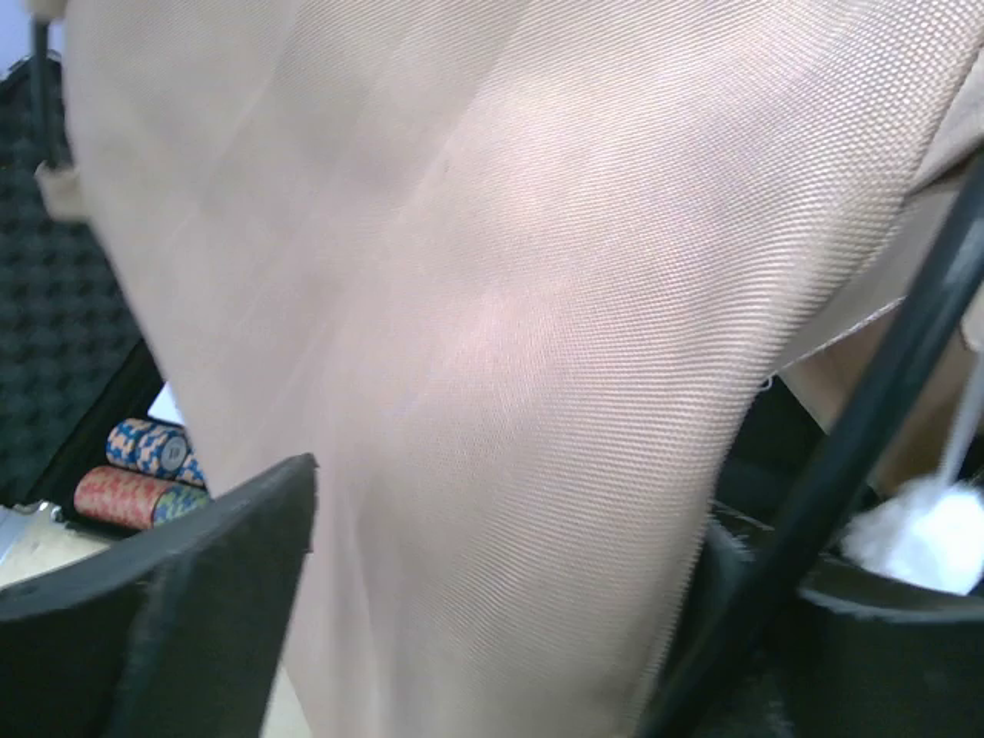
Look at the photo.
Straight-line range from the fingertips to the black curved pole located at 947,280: eleven centimetres.
